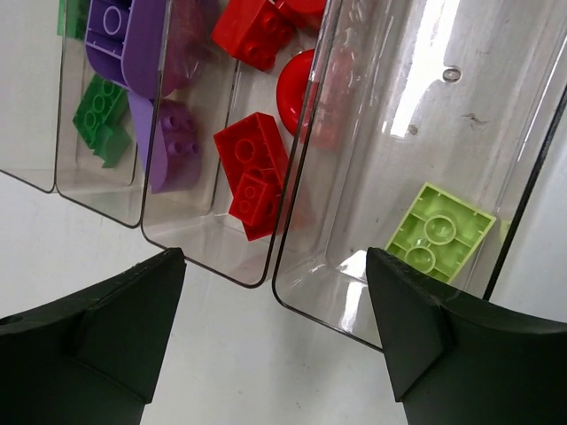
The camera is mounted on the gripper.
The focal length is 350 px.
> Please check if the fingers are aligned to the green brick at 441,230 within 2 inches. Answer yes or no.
no
